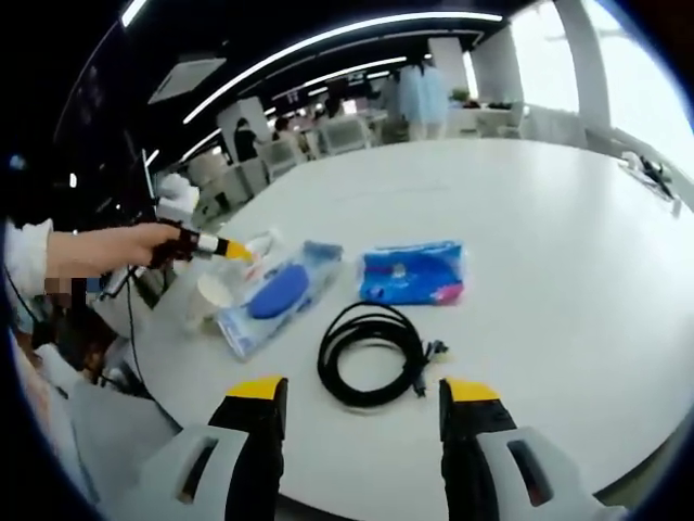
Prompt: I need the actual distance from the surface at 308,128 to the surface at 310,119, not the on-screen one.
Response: 0.174 m

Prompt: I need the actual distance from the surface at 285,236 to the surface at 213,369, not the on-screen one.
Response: 0.323 m

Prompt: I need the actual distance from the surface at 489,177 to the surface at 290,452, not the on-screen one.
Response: 0.650 m

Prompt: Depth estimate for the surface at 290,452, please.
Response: 0.160 m

